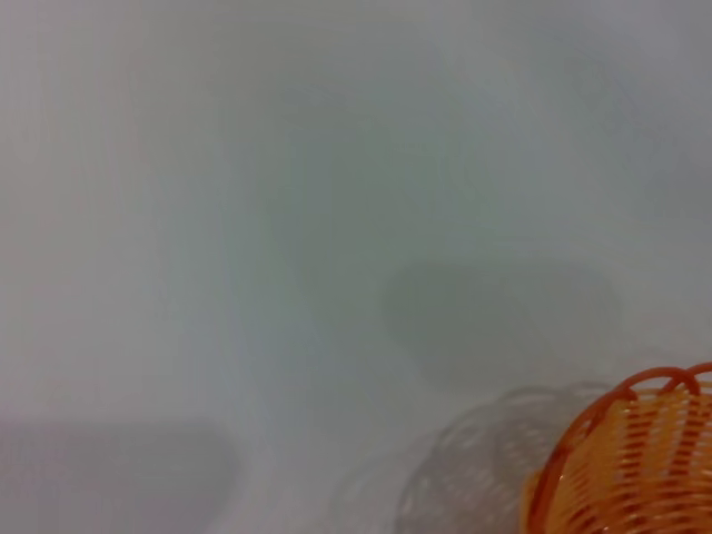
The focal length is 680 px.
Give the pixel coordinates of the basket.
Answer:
(629, 468)

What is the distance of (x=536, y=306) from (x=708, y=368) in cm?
7.2

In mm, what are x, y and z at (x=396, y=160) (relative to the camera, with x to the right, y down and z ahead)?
(20, -45, 278)

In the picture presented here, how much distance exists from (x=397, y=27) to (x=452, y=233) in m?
0.114

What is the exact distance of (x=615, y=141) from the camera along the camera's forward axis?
325mm

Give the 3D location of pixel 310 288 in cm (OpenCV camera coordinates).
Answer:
(-1.3, 0.7, 23.7)

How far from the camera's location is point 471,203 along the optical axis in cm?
27.8

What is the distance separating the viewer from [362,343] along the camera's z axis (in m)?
0.232

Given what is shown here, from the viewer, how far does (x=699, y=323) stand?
0.283m

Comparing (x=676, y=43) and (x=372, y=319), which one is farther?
(x=676, y=43)

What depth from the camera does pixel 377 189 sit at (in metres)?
0.267

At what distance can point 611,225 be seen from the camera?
296 mm

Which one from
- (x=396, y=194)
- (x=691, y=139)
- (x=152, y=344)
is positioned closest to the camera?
(x=152, y=344)

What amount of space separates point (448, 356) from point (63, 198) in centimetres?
14.2

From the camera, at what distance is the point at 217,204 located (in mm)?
244

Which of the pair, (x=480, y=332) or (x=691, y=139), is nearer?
(x=480, y=332)

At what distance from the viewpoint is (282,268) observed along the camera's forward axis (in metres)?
0.237

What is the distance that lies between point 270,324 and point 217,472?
0.050 meters
